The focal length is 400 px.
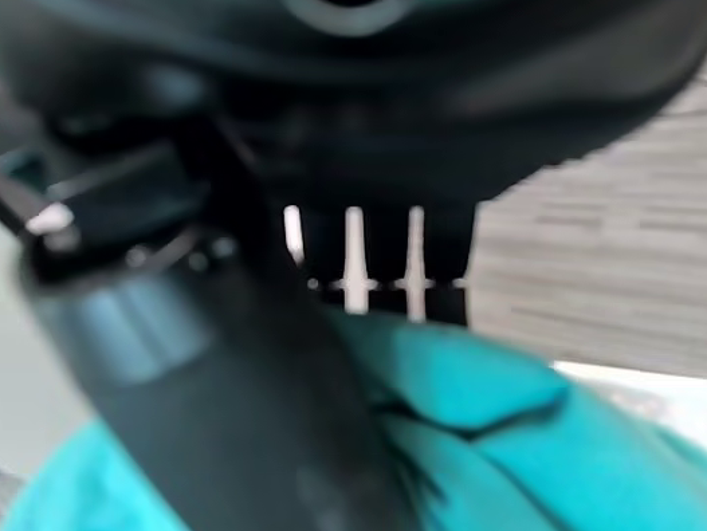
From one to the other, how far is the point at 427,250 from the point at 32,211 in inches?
8.74

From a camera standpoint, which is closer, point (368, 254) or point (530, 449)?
point (530, 449)

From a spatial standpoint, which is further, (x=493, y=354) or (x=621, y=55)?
(x=493, y=354)

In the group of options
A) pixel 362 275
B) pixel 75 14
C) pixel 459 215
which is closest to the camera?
pixel 75 14

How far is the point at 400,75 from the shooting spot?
50mm

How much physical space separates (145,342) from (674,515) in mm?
85

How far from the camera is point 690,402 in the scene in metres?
0.23

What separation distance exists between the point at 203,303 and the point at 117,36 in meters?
0.03

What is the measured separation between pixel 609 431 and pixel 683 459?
0.02m

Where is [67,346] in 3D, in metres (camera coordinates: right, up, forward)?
(-0.031, -0.009, 0.047)

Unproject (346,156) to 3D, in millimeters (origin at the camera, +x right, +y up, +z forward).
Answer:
(-1, 16, 62)

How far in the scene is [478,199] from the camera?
0.07 metres

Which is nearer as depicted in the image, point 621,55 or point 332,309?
point 621,55

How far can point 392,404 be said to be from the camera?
0.225 ft

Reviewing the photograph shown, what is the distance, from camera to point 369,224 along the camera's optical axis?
0.350ft

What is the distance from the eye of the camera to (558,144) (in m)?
0.06

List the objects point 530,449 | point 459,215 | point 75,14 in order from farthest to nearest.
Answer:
point 459,215
point 530,449
point 75,14

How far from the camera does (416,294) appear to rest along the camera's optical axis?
0.11 m

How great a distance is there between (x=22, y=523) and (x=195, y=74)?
8.6 cm

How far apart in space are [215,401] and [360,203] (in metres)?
0.04

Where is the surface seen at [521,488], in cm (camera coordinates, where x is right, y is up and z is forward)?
(2.7, -3.6, 6.2)

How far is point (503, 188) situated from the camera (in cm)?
7.2

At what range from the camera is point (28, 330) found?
22.8 cm
